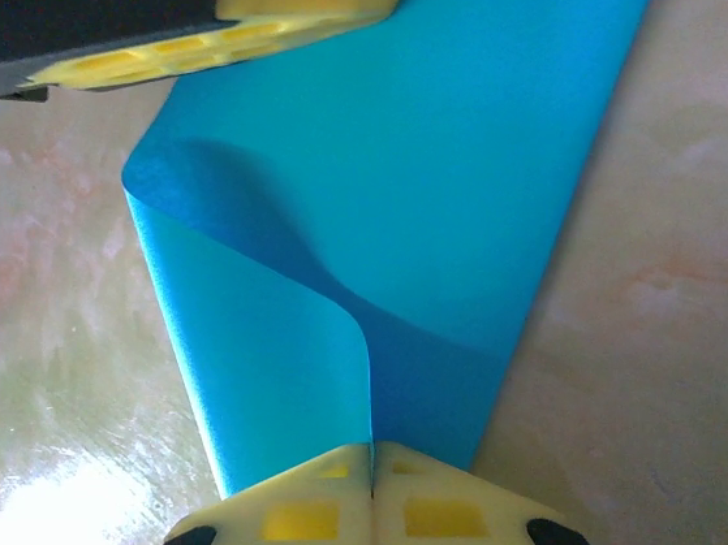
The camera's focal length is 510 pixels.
**If you measured straight from pixel [589, 532] to pixel [517, 311] with a ruler, what would you get in cm?**
That's roughly 3.7 cm.

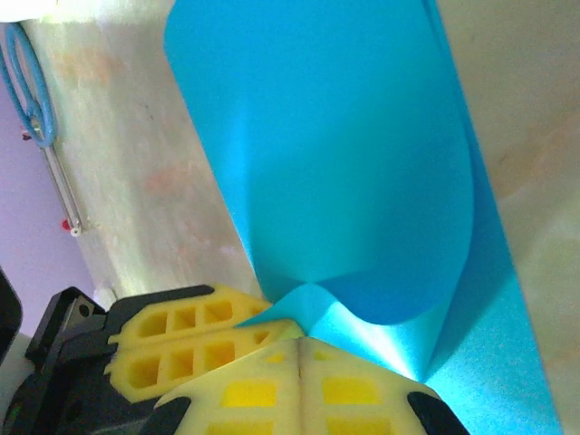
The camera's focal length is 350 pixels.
**If you measured straight from pixel [216, 52] to pixel [163, 322] with a ruler, what would you get in cm?**
That's roughly 10.0 cm.

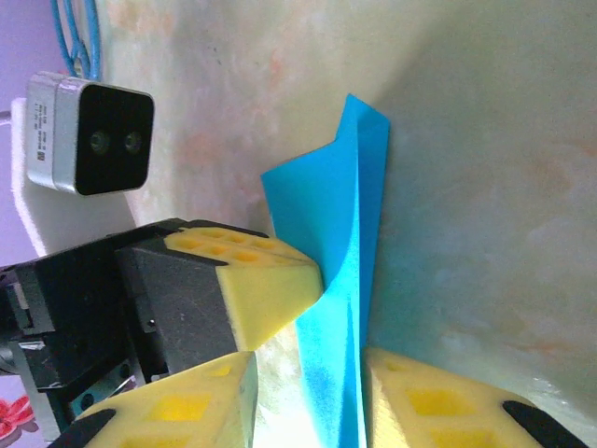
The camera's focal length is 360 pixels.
**If you measured straight from pixel [169, 281] to pixel [515, 302] with a ruler, what would you get in cm?**
That's roughly 10.9 cm.

